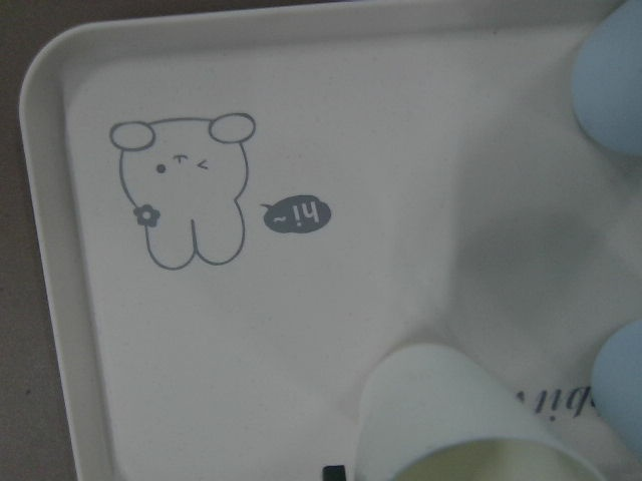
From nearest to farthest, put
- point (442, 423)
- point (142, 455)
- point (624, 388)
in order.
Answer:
1. point (442, 423)
2. point (624, 388)
3. point (142, 455)

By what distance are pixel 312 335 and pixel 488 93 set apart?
4.97 inches

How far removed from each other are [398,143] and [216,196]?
8.0 cm

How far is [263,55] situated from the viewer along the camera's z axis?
0.19 m

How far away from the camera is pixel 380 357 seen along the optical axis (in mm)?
207

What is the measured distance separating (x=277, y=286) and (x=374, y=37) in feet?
0.36

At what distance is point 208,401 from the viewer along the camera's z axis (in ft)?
0.69

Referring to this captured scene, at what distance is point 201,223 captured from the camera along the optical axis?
19.8 cm

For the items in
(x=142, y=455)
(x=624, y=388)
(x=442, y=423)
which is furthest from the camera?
(x=142, y=455)

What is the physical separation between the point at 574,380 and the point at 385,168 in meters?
0.13

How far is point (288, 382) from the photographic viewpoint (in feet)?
0.68

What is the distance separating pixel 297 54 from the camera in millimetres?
189

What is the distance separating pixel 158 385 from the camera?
0.680 ft

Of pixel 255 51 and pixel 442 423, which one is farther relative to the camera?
pixel 255 51

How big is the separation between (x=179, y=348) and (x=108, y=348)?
3.1 cm

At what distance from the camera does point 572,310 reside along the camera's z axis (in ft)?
0.68

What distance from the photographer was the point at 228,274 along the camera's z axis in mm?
201

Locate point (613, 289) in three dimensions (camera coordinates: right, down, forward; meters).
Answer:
(0.129, 0.020, 0.205)

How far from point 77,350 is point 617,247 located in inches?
9.35

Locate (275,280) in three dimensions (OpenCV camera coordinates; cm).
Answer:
(-2.0, 1.6, 20.2)

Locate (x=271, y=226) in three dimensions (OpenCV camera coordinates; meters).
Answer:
(-0.021, -0.007, 0.199)
